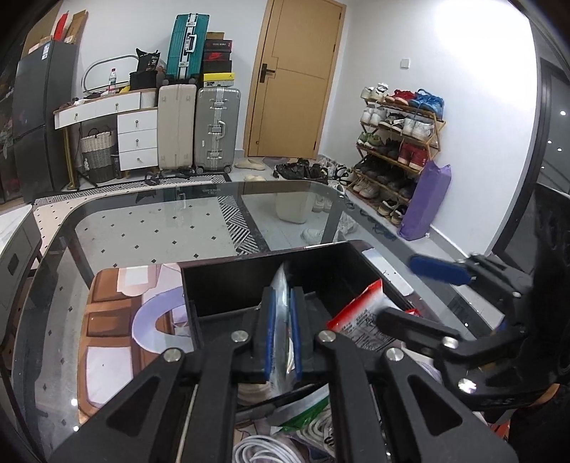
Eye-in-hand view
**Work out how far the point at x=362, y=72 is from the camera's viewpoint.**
5.5 ft.

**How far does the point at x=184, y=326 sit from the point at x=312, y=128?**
8.5 ft.

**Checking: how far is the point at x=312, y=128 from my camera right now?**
7.7 ft.

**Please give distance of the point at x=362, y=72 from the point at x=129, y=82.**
7.1 ft.

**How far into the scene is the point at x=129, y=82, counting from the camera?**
3.5 ft.

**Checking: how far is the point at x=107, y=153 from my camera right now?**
4.2 ft.

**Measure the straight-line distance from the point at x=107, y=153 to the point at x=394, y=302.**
6.7 ft.

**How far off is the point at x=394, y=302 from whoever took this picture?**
0.6 ft.

